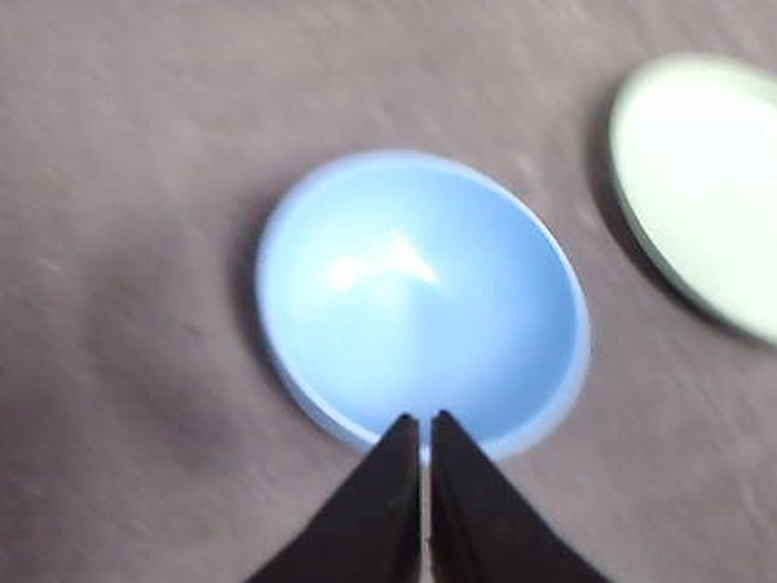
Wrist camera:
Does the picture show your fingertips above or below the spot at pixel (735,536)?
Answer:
Above.
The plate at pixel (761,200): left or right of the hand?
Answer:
Right.
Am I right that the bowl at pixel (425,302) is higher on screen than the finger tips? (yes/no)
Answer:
Yes.
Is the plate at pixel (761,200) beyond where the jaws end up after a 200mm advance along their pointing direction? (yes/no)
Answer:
Yes.
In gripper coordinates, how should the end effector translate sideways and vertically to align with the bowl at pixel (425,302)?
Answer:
Left: 0.2cm and down: 8.9cm.
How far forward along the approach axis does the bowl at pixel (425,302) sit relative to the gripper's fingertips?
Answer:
24.0cm.
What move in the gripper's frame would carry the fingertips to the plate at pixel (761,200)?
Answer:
Right: 20.2cm, down: 8.4cm and forward: 37.8cm.
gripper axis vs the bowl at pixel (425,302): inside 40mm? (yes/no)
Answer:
No.
